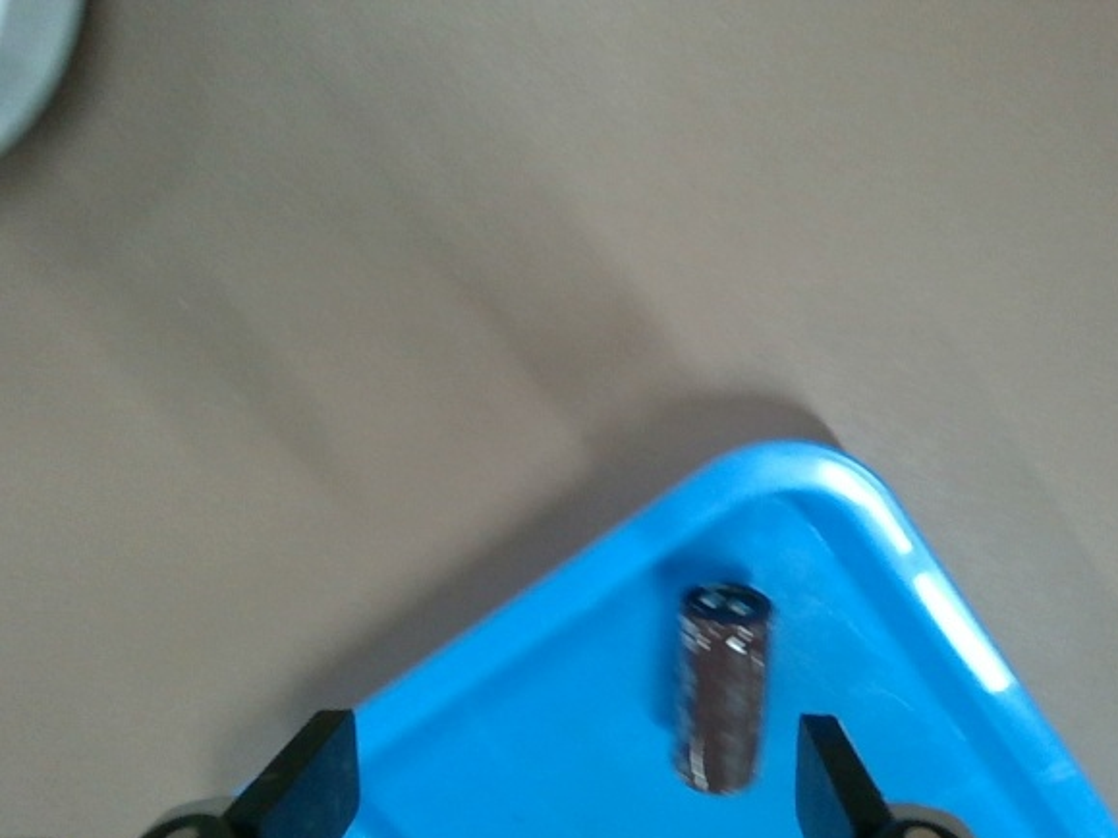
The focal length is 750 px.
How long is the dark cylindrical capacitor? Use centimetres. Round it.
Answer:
7
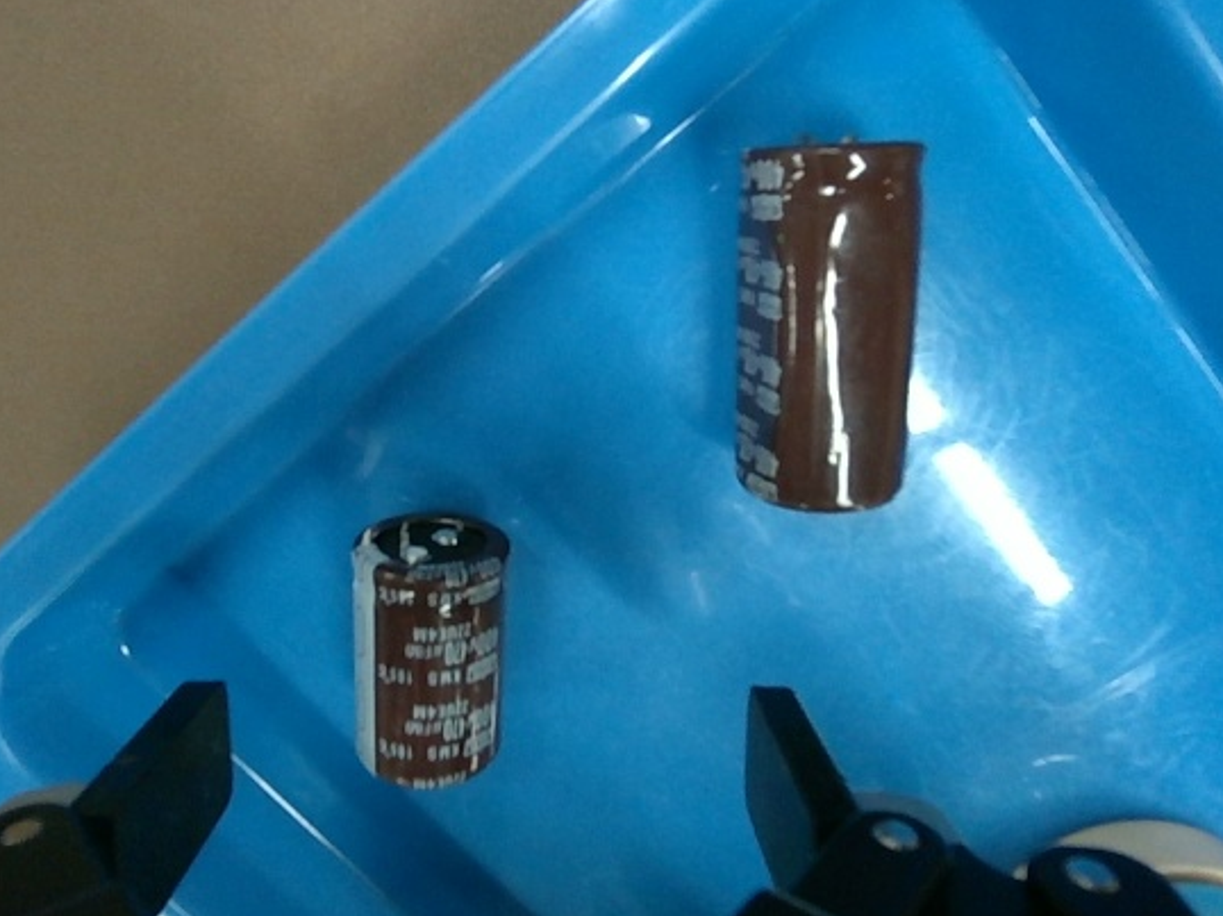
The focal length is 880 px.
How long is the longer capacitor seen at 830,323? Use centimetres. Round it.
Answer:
6
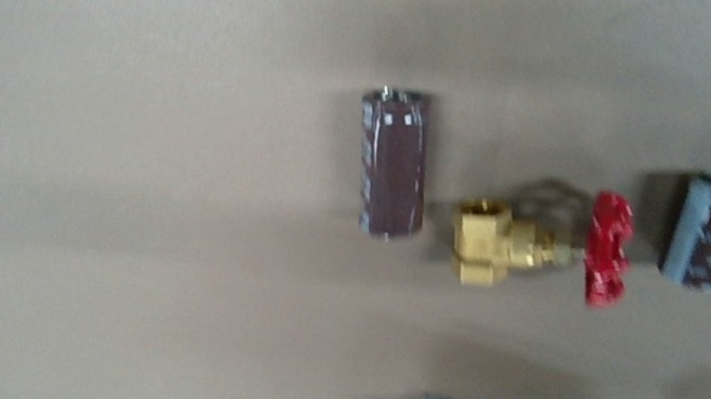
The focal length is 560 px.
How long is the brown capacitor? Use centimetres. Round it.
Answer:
7
